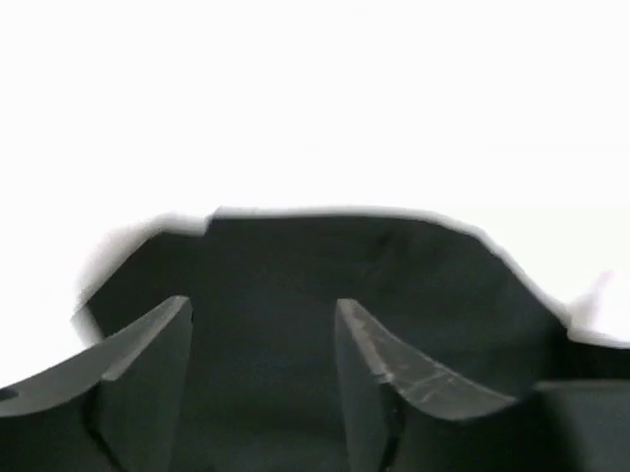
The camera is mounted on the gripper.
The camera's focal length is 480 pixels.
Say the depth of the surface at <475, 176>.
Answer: About 37.1 cm.
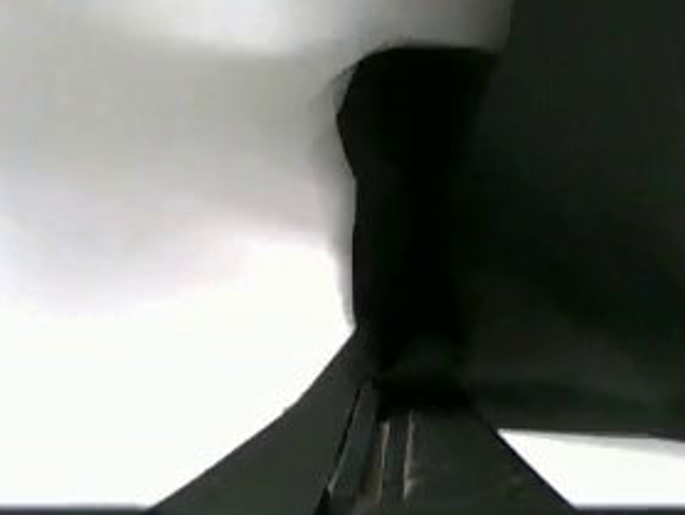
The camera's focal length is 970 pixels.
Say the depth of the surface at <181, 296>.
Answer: About 21.5 cm.
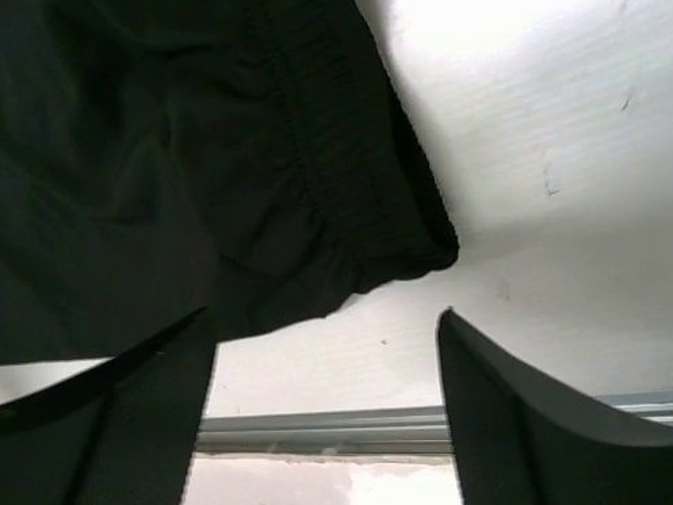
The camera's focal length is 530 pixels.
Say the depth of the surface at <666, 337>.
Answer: About 17.4 cm.
